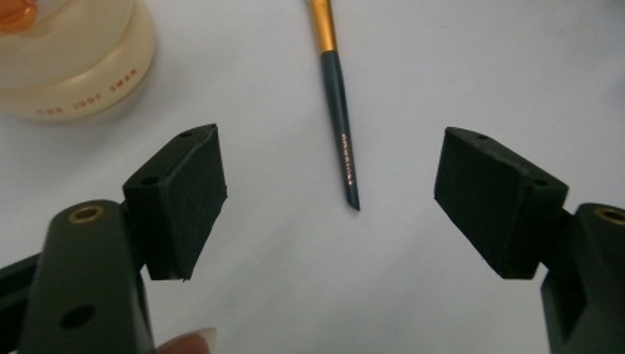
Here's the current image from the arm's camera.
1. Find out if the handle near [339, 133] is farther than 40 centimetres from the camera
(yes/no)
no
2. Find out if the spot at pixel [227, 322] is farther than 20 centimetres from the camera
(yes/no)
no
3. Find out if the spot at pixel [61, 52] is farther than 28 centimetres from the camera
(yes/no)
no
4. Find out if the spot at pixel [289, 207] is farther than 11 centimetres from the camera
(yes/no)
yes
